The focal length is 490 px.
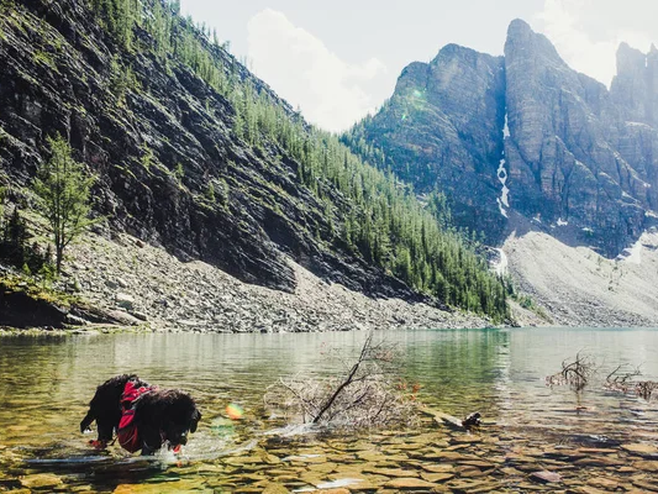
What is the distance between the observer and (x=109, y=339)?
37733 mm

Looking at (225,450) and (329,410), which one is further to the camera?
(329,410)

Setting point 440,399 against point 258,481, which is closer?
point 258,481

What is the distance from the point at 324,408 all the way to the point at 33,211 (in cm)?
5921

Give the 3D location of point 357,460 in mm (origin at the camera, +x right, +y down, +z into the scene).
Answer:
(499, 3739, 8583)

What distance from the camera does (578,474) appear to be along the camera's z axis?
7.77 meters

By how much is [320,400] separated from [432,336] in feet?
195

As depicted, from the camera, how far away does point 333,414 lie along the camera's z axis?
12124mm

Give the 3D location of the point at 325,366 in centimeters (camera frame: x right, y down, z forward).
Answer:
(-20, 642, 2636)

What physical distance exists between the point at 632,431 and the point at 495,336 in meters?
69.6

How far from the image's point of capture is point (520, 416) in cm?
1305

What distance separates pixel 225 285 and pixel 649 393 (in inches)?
2580

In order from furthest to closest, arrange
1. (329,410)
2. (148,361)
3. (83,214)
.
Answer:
(83,214)
(148,361)
(329,410)

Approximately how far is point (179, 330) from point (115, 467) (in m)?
47.1

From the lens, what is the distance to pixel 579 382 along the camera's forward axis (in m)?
20.2

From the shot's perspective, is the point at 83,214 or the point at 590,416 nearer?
the point at 590,416

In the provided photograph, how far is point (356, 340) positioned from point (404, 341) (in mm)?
5724

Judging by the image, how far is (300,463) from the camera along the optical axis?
8.28 m

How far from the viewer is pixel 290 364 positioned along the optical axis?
25.8 meters

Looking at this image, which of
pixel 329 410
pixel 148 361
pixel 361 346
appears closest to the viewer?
pixel 329 410

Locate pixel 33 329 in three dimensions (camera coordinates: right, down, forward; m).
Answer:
(-23.11, 6.43, 38.46)

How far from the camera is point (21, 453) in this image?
27.8 feet

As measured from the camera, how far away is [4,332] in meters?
35.4
